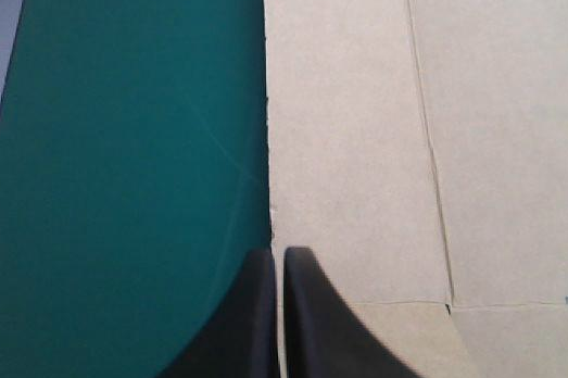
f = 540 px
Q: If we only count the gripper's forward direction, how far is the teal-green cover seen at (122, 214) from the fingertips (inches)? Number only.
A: 8.4
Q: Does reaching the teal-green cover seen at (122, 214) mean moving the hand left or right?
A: left
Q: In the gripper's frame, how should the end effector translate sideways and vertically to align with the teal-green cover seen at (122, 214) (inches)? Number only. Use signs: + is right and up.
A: -3.9, -3.7
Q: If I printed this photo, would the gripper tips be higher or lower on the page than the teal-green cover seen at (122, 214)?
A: lower
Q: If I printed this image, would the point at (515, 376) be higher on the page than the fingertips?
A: no
